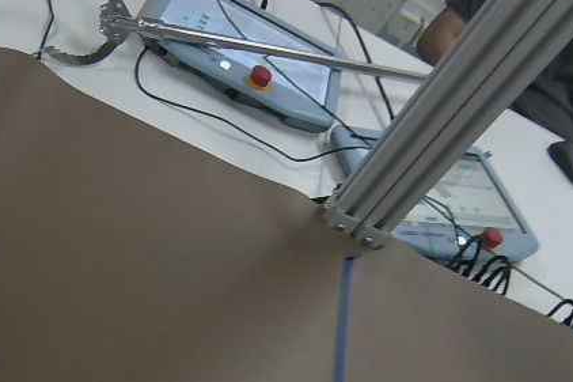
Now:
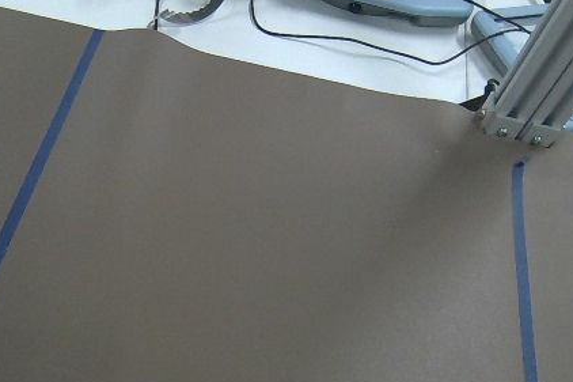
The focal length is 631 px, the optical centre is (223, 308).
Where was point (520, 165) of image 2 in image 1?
[351, 259]
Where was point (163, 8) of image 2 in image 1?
[49, 44]
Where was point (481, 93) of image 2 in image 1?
[329, 193]
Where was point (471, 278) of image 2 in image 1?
[295, 349]
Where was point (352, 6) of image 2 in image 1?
[230, 91]
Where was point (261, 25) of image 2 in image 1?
[142, 85]
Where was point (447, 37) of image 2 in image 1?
[309, 140]
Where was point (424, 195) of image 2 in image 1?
[265, 267]
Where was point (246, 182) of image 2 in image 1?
[98, 220]
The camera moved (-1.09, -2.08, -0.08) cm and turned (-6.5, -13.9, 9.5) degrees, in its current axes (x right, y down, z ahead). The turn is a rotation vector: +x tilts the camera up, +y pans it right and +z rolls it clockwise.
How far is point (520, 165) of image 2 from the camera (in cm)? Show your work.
In image 1: (351, 259)
Lens distortion: small
Without the rotation = (351, 259) rotated by (6.5, 13.9, -9.5) degrees = (508, 142)
Disparity in y = 142 - 165 = -23 px
Pixels from centre = 142 - 308 = -166 px
Depth = (focal length * move down - pixels from centre * move ahead) / disparity = (631 * (-2.08) - (-166) * (-0.08)) / (-23) = (-1312.48 - 13.28) / (-23) = -1325.76 / (-23) = 57.6 cm
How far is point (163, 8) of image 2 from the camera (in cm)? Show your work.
In image 1: (49, 44)
Lens distortion: small
Without the rotation = (49, 44) rotated by (6.5, 13.9, -9.5) degrees = (154, -9)
Disparity in y = -9 - 8 = -17 px
Pixels from centre = -9 - 308 = -317 px
Depth = (focal length * move down - pixels from centre * move ahead) / disparity = (631 * (-2.08) - (-317) * (-0.08)) / (-17) = (-1312.48 - 25.36) / (-17) = -1337.84 / (-17) = 78.7 cm
